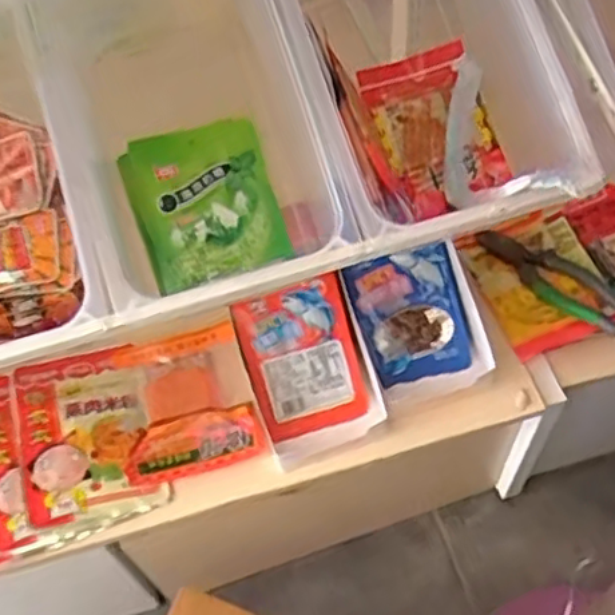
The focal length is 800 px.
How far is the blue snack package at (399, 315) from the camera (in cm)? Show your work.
Endpoints: (387, 255), (422, 379)
Physical span ≈ 13.8 cm
Span in pixels = √((422 - 387)² + (379 - 255)²) = 129 px
Depth = focal length × physical span / span in pixels = 800 × 13.8 / 129 = 85.6 cm
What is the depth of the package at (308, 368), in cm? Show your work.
Endpoints: (280, 289), (325, 428)
Physical span ≈ 15.2 cm
Span in pixels = √((325 - 280)² + (428 - 289)²) = 146 px
Depth = focal length × physical span / span in pixels = 800 × 15.2 / 146 = 83.3 cm
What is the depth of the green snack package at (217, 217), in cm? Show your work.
Endpoints: (182, 129), (229, 276)
Physical span ≈ 13.5 cm
Span in pixels = √((229 - 182)² + (276 - 129)²) = 154 px
Depth = focal length × physical span / span in pixels = 800 × 13.5 / 154 = 70.1 cm
